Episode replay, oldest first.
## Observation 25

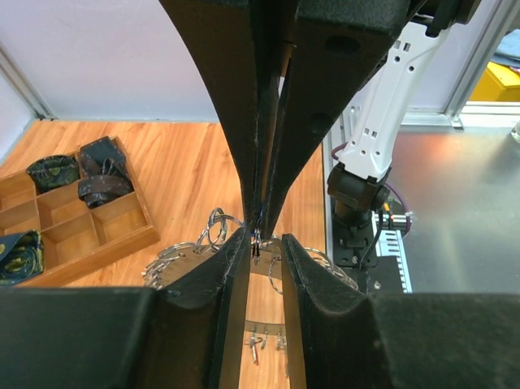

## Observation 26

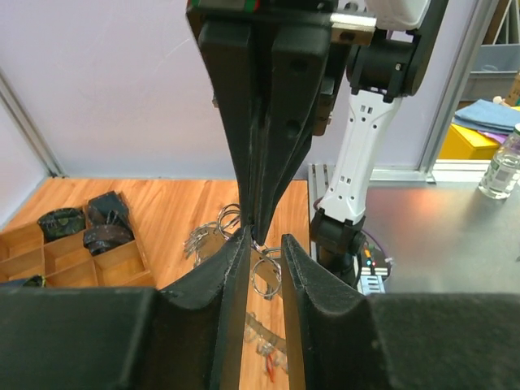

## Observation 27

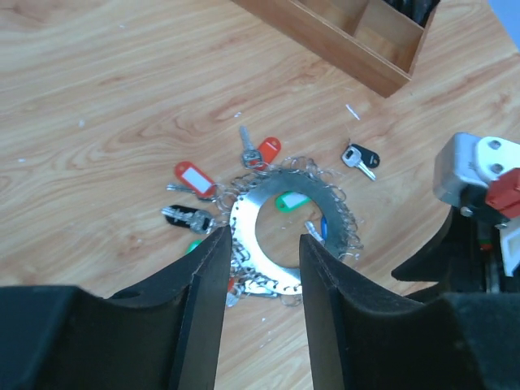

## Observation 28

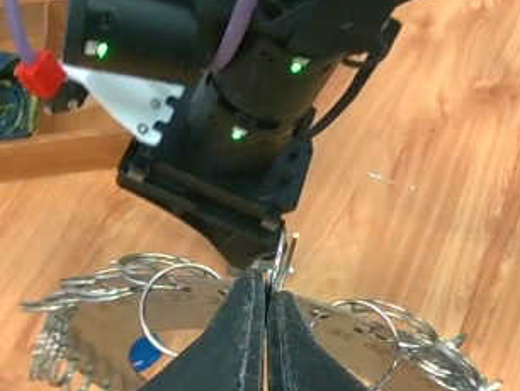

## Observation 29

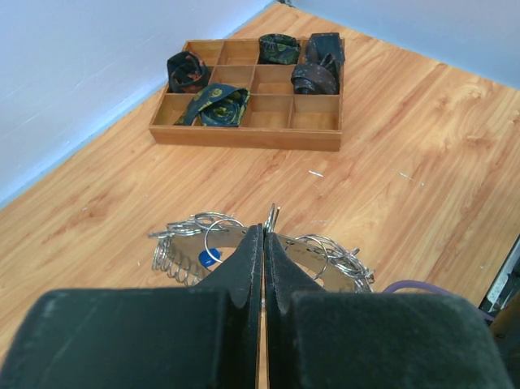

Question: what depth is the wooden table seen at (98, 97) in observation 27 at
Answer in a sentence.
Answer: The distance from the camera to the wooden table seen at (98, 97) in observation 27 is 33.4 centimetres.

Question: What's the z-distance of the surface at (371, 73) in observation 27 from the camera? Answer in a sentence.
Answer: The range from the camera to the surface at (371, 73) in observation 27 is 41.3 centimetres.

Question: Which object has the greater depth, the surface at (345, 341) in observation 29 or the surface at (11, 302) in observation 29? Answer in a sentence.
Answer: When the surface at (345, 341) in observation 29 and the surface at (11, 302) in observation 29 are compared by camera distance, the farther is the surface at (11, 302) in observation 29.

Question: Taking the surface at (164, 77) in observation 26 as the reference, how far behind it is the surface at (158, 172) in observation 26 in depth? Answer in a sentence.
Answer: Measured from the camera, the surface at (158, 172) in observation 26 sits behind the surface at (164, 77) in observation 26 by 18.4 centimetres.

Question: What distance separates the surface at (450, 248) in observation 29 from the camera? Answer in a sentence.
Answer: From the lens, the surface at (450, 248) in observation 29 is about 45.1 centimetres away.

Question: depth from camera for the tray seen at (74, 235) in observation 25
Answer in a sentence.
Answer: Looking through the camera, the tray seen at (74, 235) in observation 25 is about 57.1 centimetres away.

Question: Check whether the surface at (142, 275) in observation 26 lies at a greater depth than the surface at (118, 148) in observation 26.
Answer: no

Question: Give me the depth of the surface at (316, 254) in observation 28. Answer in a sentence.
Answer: The surface at (316, 254) in observation 28 is at a depth of 53.0 centimetres.

